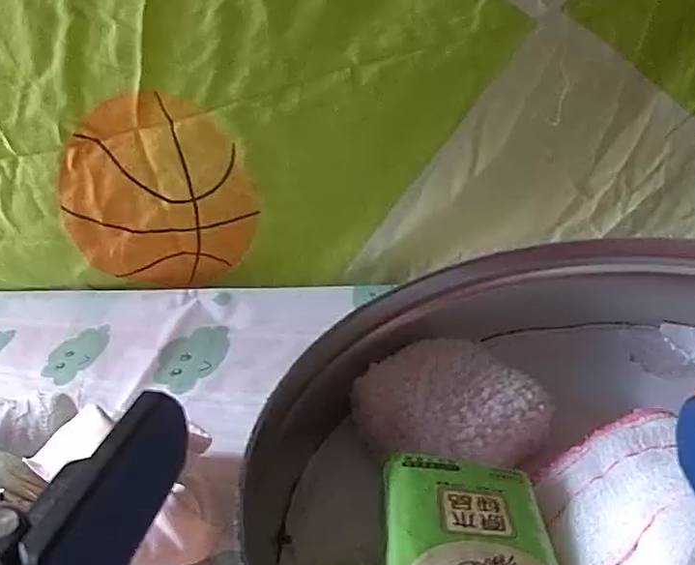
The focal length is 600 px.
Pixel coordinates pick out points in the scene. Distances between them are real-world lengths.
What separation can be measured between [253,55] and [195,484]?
22.1 cm

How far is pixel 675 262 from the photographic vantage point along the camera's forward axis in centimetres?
25.8

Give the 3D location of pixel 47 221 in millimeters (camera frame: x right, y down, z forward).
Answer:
(-217, -39, 385)

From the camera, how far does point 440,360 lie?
9.66 inches

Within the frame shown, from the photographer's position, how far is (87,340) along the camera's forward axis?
0.386 metres

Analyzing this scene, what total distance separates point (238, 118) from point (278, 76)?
0.035 meters

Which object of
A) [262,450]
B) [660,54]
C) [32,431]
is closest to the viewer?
[262,450]

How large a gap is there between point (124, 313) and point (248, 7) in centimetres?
23.2

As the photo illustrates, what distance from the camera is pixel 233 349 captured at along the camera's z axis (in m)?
0.356

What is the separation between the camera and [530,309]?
0.927 ft

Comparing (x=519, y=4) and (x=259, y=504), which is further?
(x=519, y=4)

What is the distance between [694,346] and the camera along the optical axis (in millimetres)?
264

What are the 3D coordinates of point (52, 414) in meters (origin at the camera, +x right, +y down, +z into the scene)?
(-0.150, 0.068, 0.268)

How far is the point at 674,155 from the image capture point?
32.3 cm

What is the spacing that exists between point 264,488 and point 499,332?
5.98 inches

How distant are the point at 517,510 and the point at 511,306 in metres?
0.131

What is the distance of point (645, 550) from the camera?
0.132 m

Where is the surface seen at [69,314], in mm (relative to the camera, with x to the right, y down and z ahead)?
(-213, 28, 417)

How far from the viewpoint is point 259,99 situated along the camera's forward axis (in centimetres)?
32.1

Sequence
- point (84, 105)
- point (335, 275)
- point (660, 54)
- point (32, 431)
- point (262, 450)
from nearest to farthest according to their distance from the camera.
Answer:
1. point (262, 450)
2. point (32, 431)
3. point (660, 54)
4. point (84, 105)
5. point (335, 275)

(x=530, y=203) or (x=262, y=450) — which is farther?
(x=530, y=203)

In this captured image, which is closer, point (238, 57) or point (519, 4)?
point (519, 4)

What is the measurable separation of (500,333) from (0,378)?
0.324 meters
